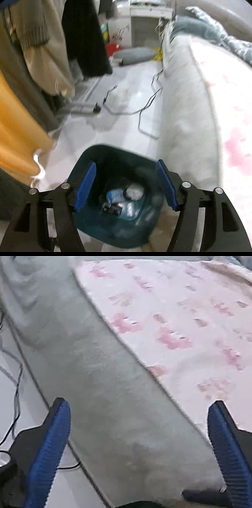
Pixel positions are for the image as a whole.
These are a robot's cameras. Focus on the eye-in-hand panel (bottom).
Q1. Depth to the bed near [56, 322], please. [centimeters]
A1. Around 63 cm

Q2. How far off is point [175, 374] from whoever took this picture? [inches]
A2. Around 17 in

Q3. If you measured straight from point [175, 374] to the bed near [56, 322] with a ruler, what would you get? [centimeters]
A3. Around 34 cm

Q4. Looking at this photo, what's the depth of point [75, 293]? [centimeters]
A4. Around 60 cm

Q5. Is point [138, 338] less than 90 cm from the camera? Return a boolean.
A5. True

